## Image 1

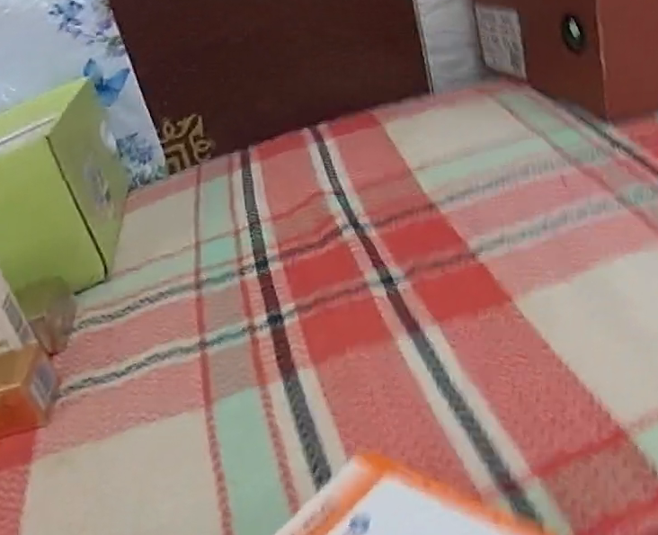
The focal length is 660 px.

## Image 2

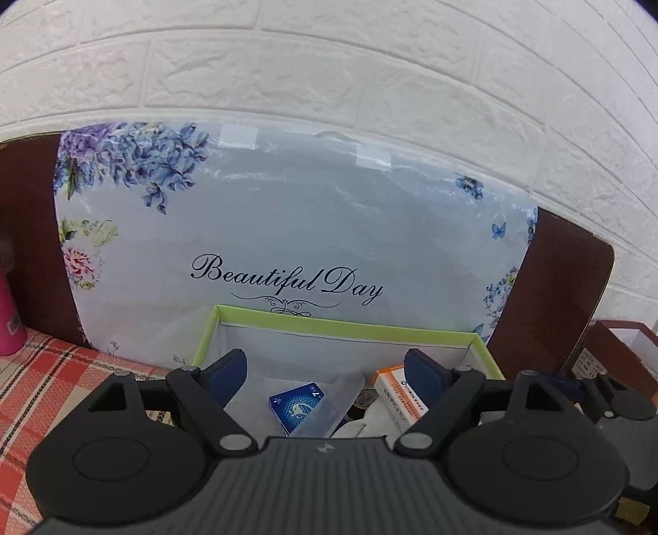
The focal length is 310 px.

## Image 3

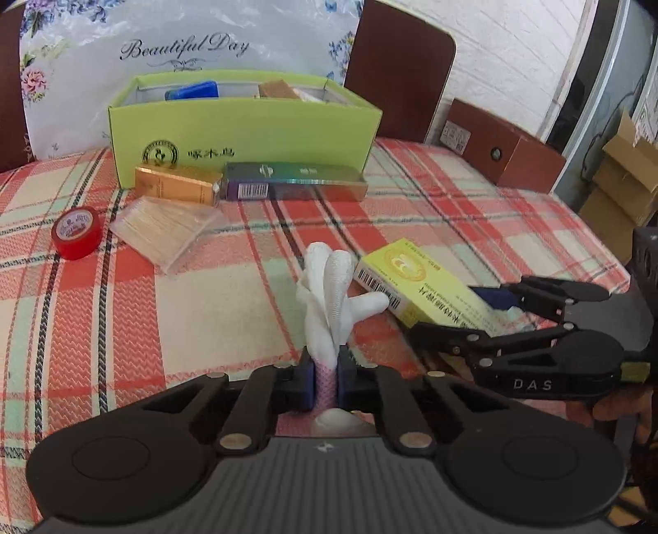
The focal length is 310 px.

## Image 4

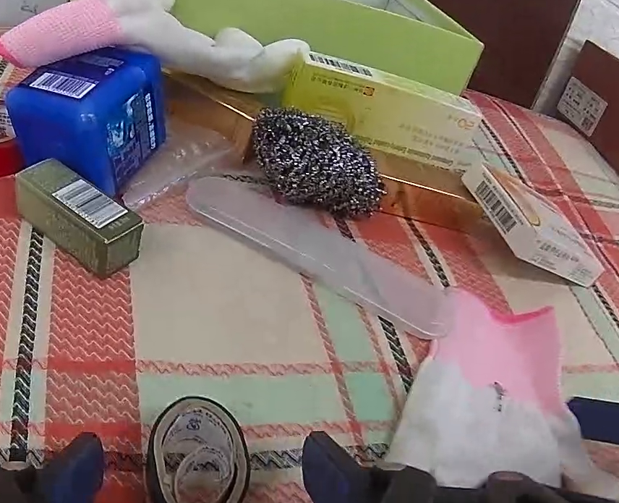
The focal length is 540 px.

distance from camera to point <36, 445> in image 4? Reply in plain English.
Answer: Roughly 14.6 cm from the viewpoint.
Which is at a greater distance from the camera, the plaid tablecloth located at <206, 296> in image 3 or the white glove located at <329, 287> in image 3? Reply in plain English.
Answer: The plaid tablecloth.
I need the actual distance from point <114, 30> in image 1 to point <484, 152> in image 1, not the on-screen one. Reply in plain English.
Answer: Looks like 26.7 cm.
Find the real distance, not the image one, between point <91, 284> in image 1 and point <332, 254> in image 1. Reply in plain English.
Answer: Somewhere around 13.4 cm.
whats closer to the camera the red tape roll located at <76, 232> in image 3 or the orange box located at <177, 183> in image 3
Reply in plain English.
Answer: Looks like the red tape roll.
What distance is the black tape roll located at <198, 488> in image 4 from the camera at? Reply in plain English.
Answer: Approximately 14.2 cm.
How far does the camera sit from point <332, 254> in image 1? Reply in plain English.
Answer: Estimated at 31.4 cm.
